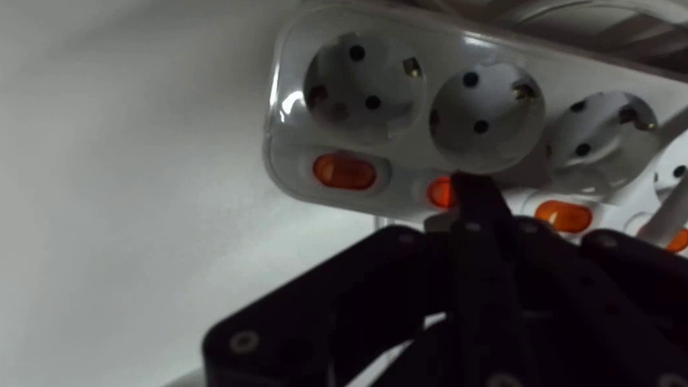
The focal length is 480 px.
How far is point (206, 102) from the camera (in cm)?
20.2
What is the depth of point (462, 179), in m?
0.162
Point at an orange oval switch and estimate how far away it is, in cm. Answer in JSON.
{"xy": [566, 215], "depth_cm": 17.5}
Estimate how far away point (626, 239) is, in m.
0.121
